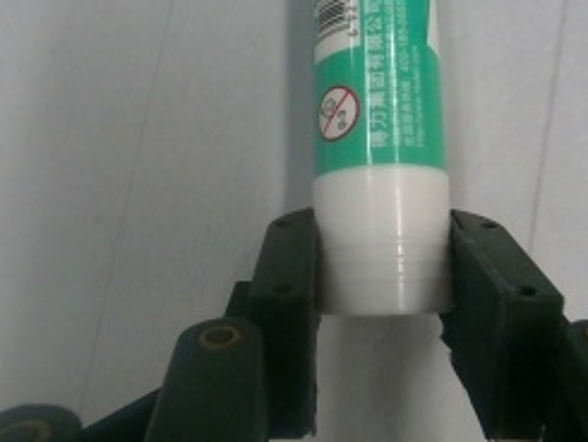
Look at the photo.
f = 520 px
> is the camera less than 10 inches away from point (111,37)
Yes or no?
Yes
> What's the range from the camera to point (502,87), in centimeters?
Around 12.2 centimeters
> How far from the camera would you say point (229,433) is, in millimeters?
Around 55 millimeters
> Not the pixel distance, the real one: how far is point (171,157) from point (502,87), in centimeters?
Around 7.9 centimeters
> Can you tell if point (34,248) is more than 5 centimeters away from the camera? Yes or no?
Yes
